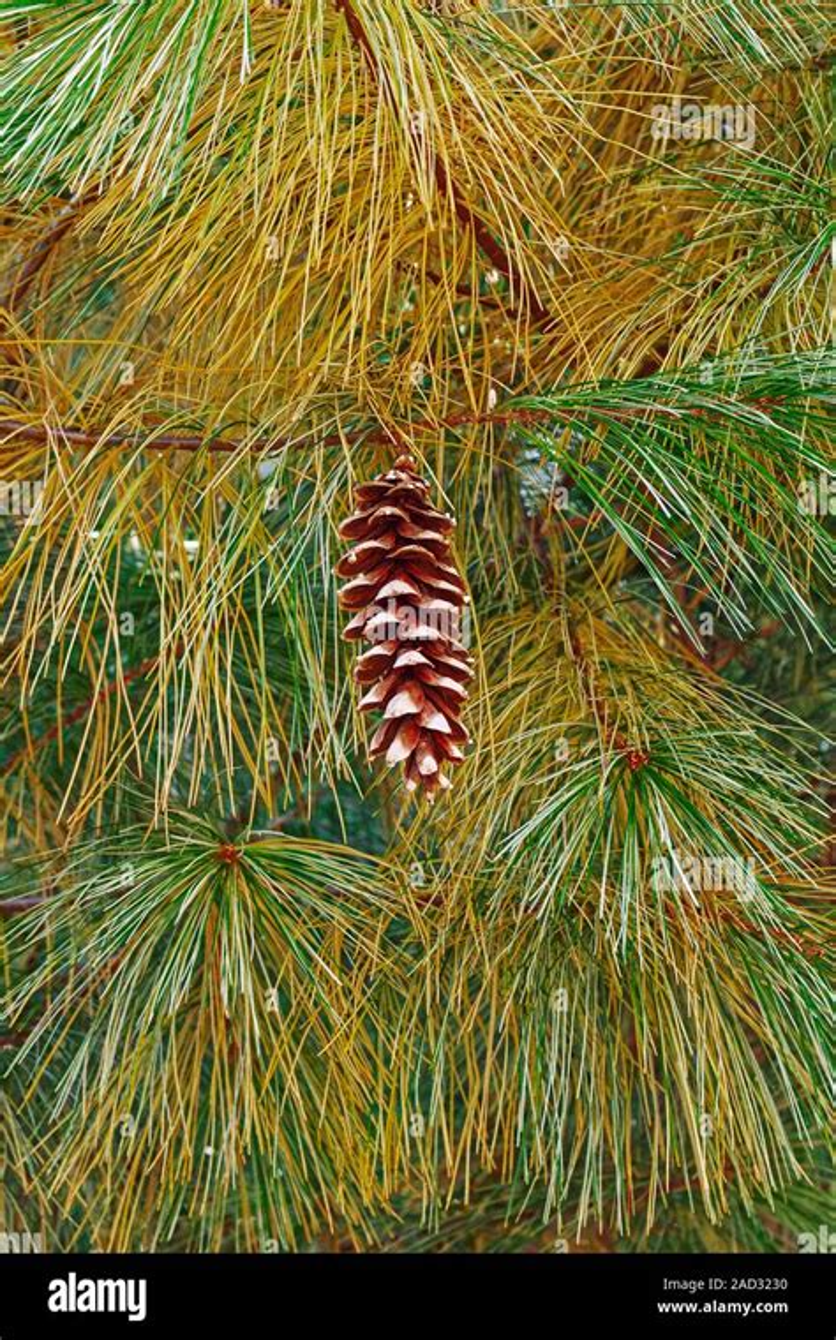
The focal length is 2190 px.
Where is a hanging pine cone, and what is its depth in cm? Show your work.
Pixel: (408, 623)
Endpoints: (397, 461), (429, 796)
Span in the image = sqrt((429 - 397)^2 + (796 - 461)^2) = 337 px
Real span ≈ 13.5 cm
Depth = focal length * real span / span in the image = 2190 * 13.5 / 337 = 87.7 cm
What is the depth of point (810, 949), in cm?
94.3
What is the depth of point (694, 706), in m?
1.008
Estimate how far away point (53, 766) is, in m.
1.180
